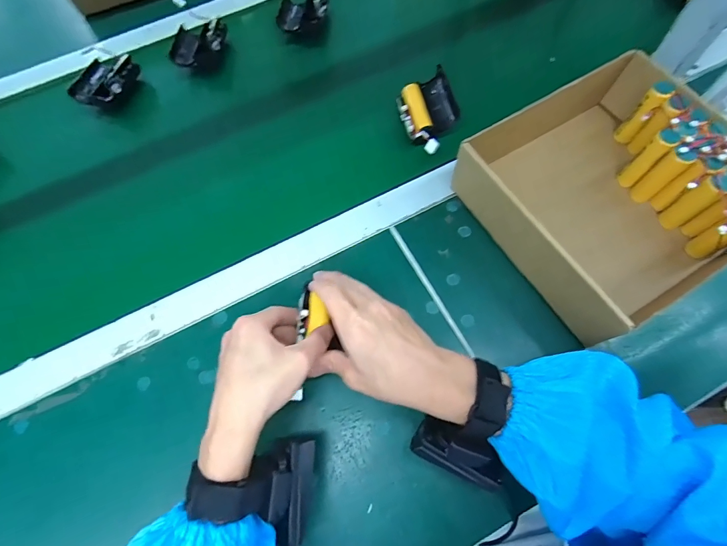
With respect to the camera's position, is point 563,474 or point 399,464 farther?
point 399,464

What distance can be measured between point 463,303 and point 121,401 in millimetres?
358

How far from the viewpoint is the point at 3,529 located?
1.076ft

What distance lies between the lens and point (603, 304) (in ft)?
1.01

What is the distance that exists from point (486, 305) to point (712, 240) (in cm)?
22.5

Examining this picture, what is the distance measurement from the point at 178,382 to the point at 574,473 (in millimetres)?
347

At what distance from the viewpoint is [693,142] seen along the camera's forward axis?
0.36 meters

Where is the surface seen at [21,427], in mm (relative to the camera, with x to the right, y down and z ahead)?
(-328, 148, 358)

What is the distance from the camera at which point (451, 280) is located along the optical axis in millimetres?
402

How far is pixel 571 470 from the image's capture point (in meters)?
0.25

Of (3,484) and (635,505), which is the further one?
(3,484)

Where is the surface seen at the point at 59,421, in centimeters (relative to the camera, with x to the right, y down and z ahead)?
(-29.4, 14.4, 36.0)

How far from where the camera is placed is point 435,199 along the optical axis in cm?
43.7

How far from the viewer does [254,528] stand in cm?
25.8

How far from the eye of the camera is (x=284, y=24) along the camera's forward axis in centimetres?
55.0

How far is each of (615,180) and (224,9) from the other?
0.58 m

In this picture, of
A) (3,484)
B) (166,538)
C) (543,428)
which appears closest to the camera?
(166,538)

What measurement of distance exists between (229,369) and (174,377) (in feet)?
0.42

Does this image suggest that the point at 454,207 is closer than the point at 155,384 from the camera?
No

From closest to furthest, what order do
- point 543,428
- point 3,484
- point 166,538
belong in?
point 166,538, point 543,428, point 3,484

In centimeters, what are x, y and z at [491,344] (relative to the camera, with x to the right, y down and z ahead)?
(12.8, 7.1, 37.3)

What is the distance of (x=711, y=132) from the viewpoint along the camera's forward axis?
0.36m

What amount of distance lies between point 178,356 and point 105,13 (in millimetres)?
580
